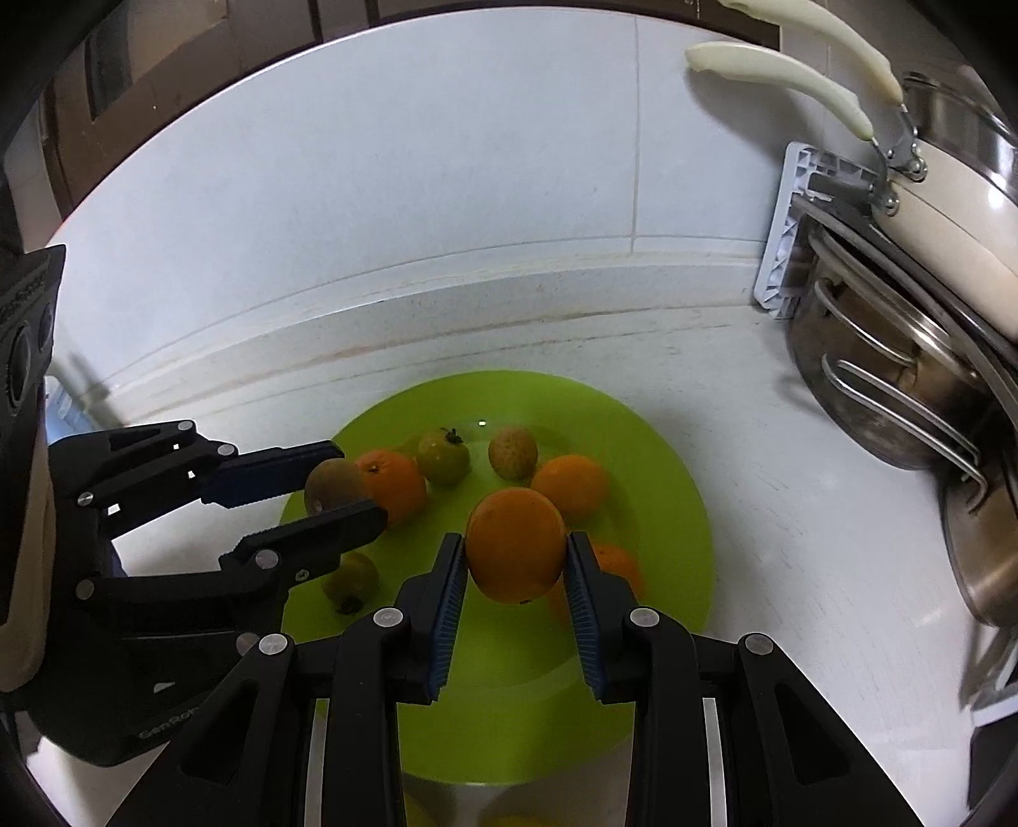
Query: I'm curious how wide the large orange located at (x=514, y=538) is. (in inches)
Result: 1.1
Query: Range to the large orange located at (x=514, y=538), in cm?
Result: 10.6
